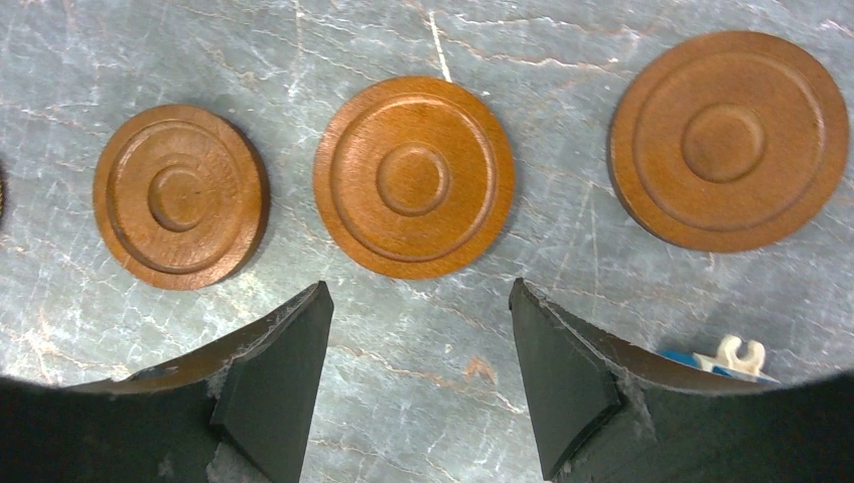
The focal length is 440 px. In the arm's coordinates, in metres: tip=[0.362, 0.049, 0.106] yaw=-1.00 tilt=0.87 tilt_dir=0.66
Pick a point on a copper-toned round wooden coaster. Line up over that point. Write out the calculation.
Copper-toned round wooden coaster: at (730, 126)
Going straight down, the gripper lands at: (439, 270)
Error right in the picture ≈ 0.147 m
Error up in the picture ≈ 0.074 m
Picture right, in the arm's axes = (cos(yaw), sin(yaw)) = (cos(-1.00), sin(-1.00)) = (0.540, -0.841)
Picture up, in the arm's axes = (-sin(yaw), cos(yaw)) = (0.841, 0.540)
Move = error right · picture right + error up · picture up = 0.147 · (0.540, -0.841) + 0.074 · (0.841, 0.540) = (0.142, -0.084) m
New position = tip + move = (0.362, 0.049) + (0.142, -0.084) = (0.504, -0.035) m
Length of the move = √(0.142² + (-0.084)²) = 0.165 m
Lined up before the move (within 0.02 m)? 0.165 ≥ 0.02, so no
